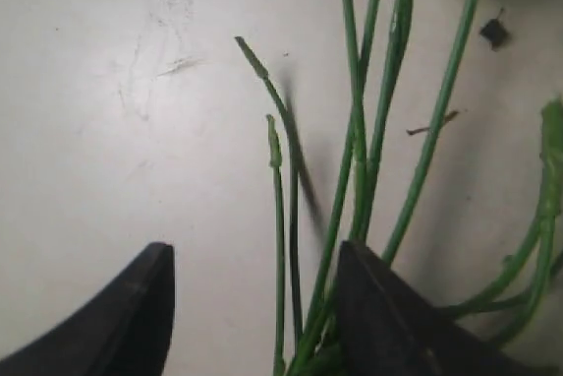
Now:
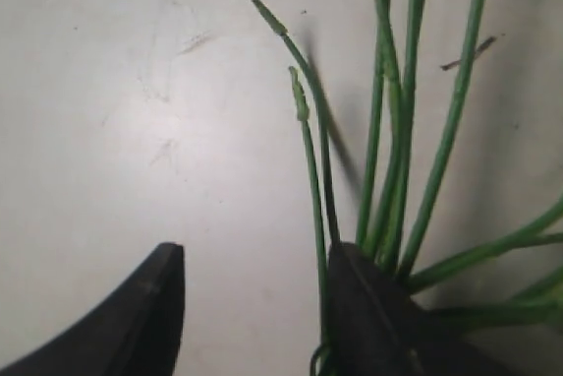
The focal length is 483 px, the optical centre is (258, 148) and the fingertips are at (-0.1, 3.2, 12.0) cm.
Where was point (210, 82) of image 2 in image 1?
[190, 107]
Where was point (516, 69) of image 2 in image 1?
[474, 145]
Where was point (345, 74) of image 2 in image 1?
[319, 123]
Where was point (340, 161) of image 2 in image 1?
[307, 206]
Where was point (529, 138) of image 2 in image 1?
[479, 211]
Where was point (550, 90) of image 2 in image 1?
[502, 169]
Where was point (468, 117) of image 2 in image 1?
[429, 185]
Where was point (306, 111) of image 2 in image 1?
[279, 158]
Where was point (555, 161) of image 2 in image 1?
[498, 237]
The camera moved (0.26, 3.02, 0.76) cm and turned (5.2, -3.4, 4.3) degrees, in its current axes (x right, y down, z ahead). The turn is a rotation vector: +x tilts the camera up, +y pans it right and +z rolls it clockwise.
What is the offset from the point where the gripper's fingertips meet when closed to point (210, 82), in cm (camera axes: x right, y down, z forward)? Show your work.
In image 1: (190, 107)
Lens distortion: small
With the camera's turn undone = (190, 107) rotated by (-5.2, 3.4, -4.3) degrees = (218, 155)
Shift in y = 155 - 82 = 73 px
Pixels from centre = 155 - 148 = 7 px
Depth = (focal length · move down - pixels from centre · move ahead) / shift = (483 · 3.02 - 7 · 0.76) / 73 = (1458.66 - 5.32) / 73 = 1453.34 / 73 = 19.9 cm
Right of the camera = (x - centre x) · depth / focal length = (210 - 258) · 19.9 / 483 = -2.0 cm
Down from the camera = (y - centre y) · depth / focal length = (82 - 148) · 19.9 / 483 = -2.7 cm
Offset = (right, down, depth) - fingertips = (-2.0, -2.7, 19.9) - (-0.1, 3.2, 12.0) = (-1.9, -5.9, 7.9) cm
Between the fingers? no
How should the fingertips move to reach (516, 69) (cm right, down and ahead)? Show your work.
In image 1: (474, 145)
Lens distortion: small
With the camera's turn undone = (474, 145) rotated by (-5.2, 3.4, -4.3) degrees = (511, 172)
Shift in y = 172 - 69 = 103 px
Pixels from centre = 172 - 148 = 24 px
Depth = (focal length · move down - pixels from centre · move ahead) / shift = (483 · 3.02 - 24 · 0.76) / 103 = (1458.66 - 18.24) / 103 = 1440.42 / 103 = 14.0 cm
Right of the camera = (x - centre x) · depth / focal length = (516 - 258) · 14.0 / 483 = 7.5 cm
Down from the camera = (y - centre y) · depth / focal length = (69 - 148) · 14.0 / 483 = -2.3 cm
Offset = (right, down, depth) - fingertips = (7.5, -2.3, 14.0) - (-0.1, 3.2, 12.0) = (7.6, -5.5, 2.0) cm
Between the fingers? no
